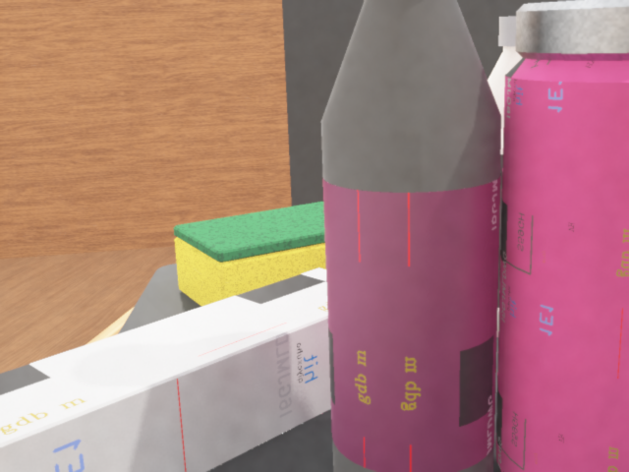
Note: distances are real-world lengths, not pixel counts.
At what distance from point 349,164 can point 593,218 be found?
2.62 inches

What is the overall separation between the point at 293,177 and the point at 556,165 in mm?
603

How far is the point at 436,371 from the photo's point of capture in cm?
22.8

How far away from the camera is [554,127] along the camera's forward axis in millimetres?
208

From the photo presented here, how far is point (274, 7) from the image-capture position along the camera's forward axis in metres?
3.537

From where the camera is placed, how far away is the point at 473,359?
233 mm

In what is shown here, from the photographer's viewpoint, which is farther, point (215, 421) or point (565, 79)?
point (215, 421)

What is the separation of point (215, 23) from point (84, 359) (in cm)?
341.6

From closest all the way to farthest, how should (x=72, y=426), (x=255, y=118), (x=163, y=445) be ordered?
1. (x=72, y=426)
2. (x=163, y=445)
3. (x=255, y=118)

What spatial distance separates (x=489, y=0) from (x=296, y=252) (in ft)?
1.351

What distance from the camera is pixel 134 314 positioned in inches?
16.77

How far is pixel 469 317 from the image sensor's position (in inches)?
8.97

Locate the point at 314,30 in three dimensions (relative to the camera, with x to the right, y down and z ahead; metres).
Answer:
(0.000, -0.198, 0.761)

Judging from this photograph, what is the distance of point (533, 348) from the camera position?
0.228m

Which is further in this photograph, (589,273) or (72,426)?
(72,426)

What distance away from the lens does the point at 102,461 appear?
24.0 centimetres

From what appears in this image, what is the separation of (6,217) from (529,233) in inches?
145.38

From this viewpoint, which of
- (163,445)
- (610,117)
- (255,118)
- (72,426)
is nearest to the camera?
(610,117)

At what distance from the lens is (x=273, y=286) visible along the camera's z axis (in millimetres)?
338

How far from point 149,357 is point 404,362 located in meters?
0.093

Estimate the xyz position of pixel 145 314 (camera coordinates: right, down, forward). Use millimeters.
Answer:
(-91, 42, 425)

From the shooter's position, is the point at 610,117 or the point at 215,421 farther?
the point at 215,421

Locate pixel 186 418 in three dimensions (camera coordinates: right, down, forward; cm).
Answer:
(-4.2, 6.0, 26.1)
